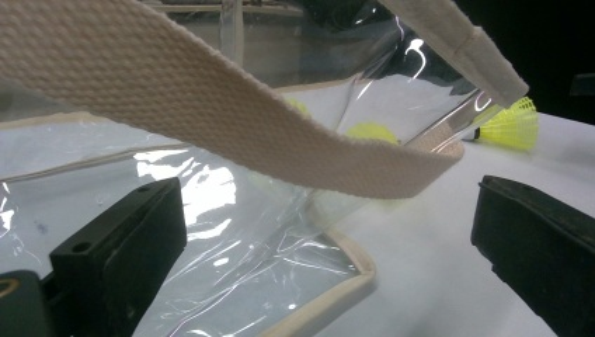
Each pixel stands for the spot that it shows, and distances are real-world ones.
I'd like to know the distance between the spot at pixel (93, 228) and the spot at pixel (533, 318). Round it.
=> 22 centimetres
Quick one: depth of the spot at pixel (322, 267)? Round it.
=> 19 centimetres
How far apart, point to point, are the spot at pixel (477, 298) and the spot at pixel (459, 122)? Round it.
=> 11 centimetres
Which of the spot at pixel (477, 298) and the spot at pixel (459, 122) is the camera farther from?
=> the spot at pixel (477, 298)
